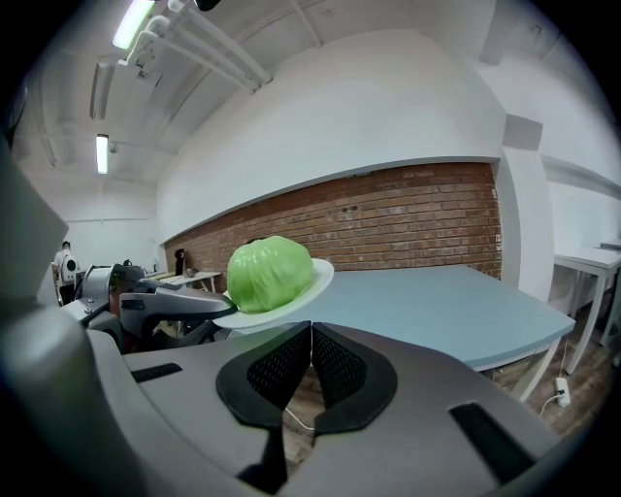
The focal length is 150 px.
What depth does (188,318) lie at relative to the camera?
0.326 feet

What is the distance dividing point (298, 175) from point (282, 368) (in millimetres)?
1080

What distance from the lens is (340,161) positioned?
33.28 inches

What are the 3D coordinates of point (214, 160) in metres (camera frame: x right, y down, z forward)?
(-1.126, -1.022, 1.361)

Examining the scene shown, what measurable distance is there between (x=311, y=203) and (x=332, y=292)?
0.70 metres

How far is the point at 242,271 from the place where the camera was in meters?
0.11

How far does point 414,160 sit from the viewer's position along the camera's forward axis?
686mm

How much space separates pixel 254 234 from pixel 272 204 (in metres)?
0.34

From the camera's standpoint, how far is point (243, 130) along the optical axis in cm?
115.4

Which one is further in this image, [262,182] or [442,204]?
[262,182]

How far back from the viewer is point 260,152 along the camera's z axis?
108.6 centimetres

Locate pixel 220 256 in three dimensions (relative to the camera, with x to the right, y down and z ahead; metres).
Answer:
(-1.126, 0.098, 1.631)

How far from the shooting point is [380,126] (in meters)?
0.71

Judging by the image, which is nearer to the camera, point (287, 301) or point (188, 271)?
point (287, 301)

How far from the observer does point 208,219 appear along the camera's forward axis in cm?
152.6

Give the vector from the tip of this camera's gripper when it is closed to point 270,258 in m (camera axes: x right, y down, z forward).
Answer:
(-0.026, -0.045, 0.007)

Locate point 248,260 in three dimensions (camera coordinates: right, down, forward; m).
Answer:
(-0.051, 0.010, 0.113)

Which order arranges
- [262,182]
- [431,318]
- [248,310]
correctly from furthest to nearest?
[262,182] → [431,318] → [248,310]

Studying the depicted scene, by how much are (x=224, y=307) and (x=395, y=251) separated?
3.241 feet

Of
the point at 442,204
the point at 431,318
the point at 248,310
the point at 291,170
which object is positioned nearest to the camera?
the point at 248,310

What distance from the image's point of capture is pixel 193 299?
10.5cm

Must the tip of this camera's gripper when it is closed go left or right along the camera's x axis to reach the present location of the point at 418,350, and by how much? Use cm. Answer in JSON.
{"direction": "right", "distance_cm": 6.3}

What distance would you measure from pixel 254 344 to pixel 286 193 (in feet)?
4.02

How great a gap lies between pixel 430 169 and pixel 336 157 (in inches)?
24.73

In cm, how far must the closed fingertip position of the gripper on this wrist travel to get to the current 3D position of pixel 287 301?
1.8

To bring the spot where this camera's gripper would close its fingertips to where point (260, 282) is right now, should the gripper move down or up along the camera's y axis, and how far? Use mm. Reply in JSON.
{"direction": "up", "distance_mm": 27}
